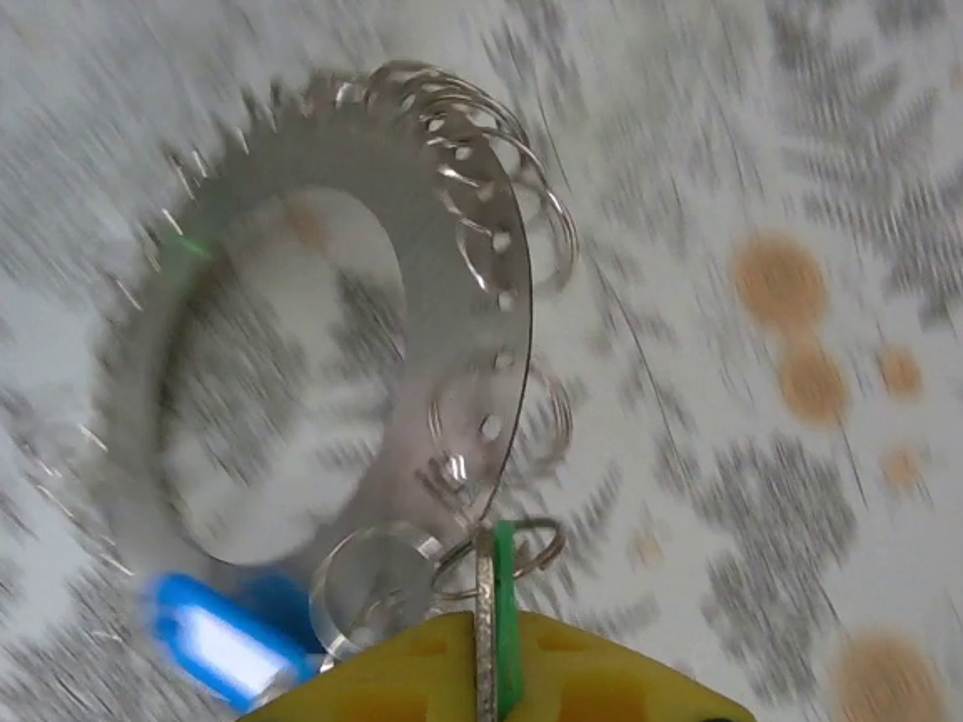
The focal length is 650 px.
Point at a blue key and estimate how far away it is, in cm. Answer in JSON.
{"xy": [217, 642], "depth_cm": 12.6}
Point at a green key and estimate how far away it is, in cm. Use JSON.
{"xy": [504, 576], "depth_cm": 7.9}
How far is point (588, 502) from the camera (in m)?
0.207
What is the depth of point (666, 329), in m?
0.231
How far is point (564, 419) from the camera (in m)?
0.213
